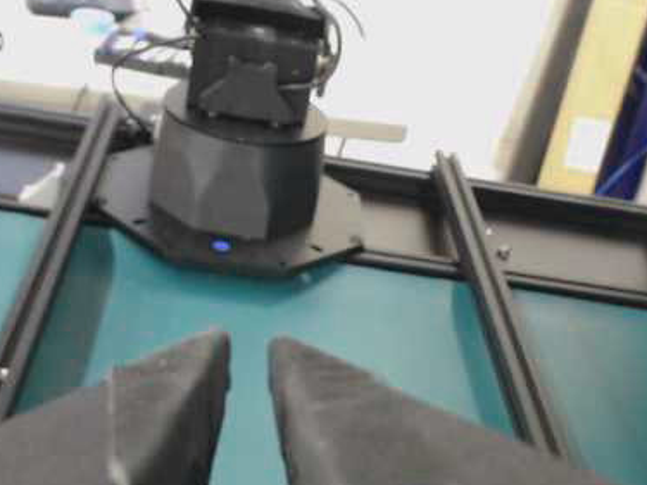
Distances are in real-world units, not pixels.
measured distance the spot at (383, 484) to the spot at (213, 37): 0.66 m.
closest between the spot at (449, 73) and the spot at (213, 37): The spot at (213, 37).
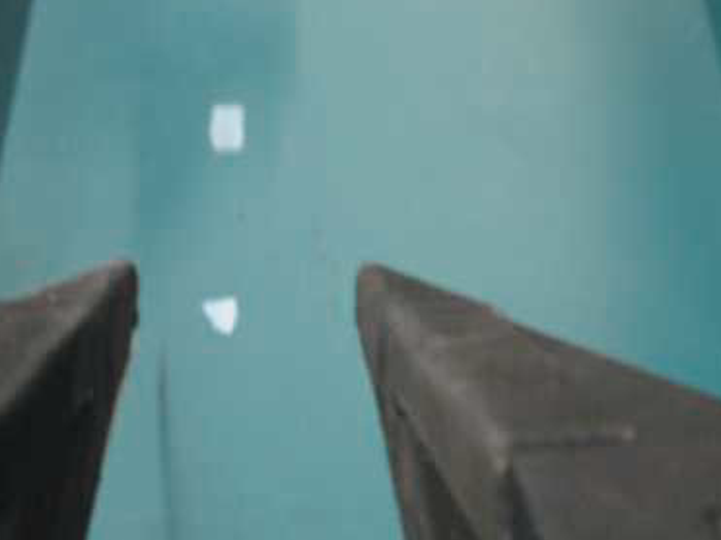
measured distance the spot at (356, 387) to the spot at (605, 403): 0.27 m.
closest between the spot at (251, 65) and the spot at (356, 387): The spot at (356, 387).
